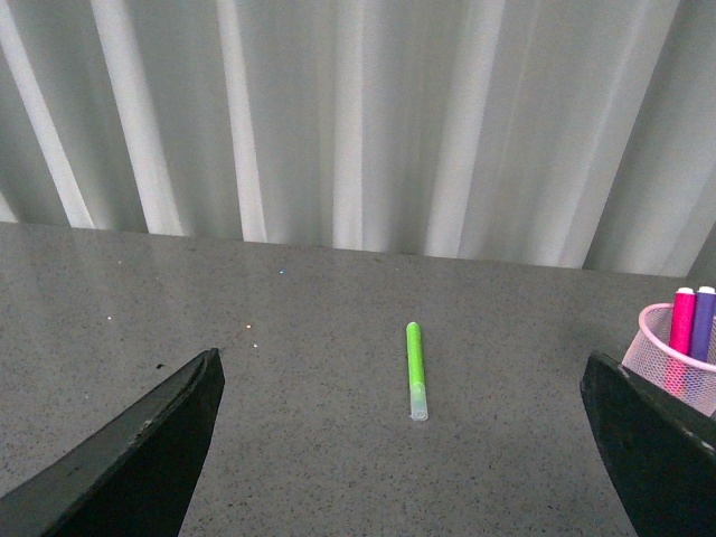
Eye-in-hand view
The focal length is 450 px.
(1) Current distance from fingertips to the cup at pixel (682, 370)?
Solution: About 38.7 cm.
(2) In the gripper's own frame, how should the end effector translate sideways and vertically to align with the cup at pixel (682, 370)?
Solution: 26.7 cm to the right and 18.9 cm down.
